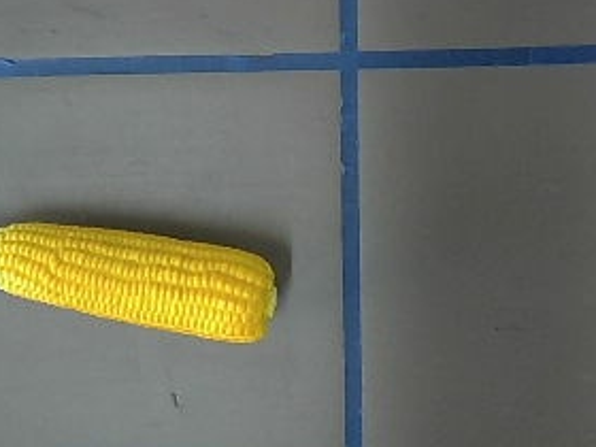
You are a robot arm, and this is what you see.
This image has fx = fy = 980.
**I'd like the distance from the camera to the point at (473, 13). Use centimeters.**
around 52.5cm

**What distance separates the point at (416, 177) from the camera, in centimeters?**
around 54.6cm

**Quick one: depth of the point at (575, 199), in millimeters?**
around 545mm

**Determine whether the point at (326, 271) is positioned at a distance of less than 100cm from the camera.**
yep

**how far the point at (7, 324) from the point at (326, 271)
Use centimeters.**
around 18.8cm

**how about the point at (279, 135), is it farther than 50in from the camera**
nope

